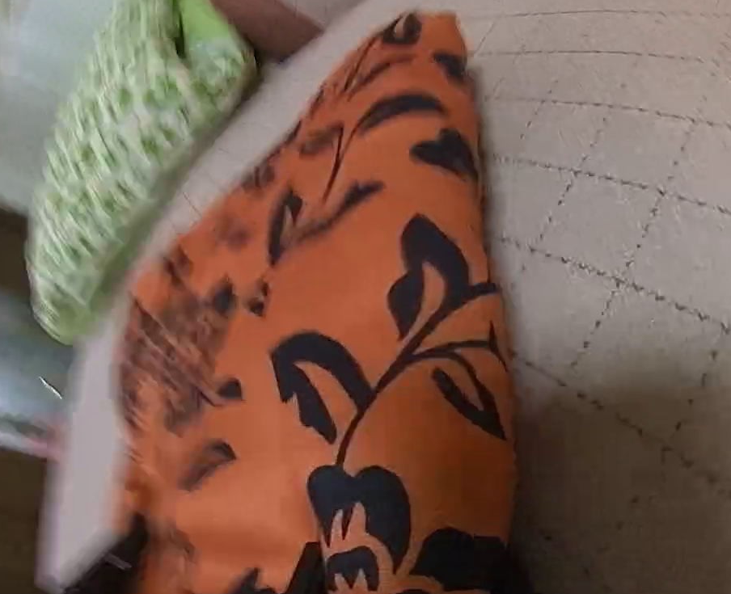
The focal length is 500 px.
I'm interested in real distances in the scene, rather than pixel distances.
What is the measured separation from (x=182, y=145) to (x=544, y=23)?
458mm

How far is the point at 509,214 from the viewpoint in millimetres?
179

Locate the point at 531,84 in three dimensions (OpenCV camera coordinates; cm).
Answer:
(7.2, -10.1, 20.6)

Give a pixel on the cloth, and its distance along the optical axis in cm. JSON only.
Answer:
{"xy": [363, 340], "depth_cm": 11.6}

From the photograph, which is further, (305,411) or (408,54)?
(408,54)

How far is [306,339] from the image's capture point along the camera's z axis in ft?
0.425

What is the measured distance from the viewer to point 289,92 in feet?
1.582

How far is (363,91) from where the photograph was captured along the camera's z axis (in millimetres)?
175

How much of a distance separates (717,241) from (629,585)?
9.6 centimetres

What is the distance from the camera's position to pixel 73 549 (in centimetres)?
48.7

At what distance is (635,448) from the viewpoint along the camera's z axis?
0.109m

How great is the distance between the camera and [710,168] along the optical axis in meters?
0.123

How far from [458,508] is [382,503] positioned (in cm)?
1.5

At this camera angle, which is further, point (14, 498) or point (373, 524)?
point (14, 498)

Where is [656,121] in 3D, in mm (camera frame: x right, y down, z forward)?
(98, -68, 148)

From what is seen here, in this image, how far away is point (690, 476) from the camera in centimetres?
9.5

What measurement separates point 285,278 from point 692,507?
0.419 ft

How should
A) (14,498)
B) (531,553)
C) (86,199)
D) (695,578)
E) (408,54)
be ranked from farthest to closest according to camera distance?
(14,498) > (86,199) > (408,54) > (531,553) > (695,578)
